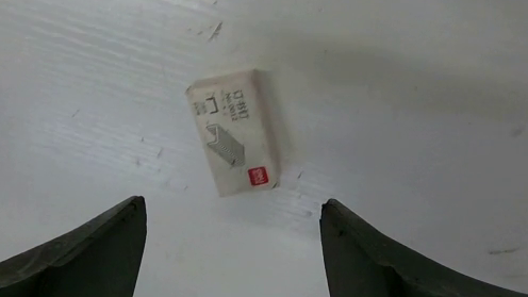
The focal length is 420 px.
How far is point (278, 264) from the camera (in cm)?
23.0
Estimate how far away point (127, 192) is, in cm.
22.3
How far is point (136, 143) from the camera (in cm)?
21.0
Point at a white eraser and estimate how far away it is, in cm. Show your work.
Position in the image: (230, 113)
Opposite edges: (220, 77), (248, 189)
Apparent size = √((248 − 220)² + (189 − 77)²) = 115 px
Real size ≈ 5.3 cm
Distance from the camera = focal length × real size / apparent size = 420 × 5.3 / 115 = 19.4 cm
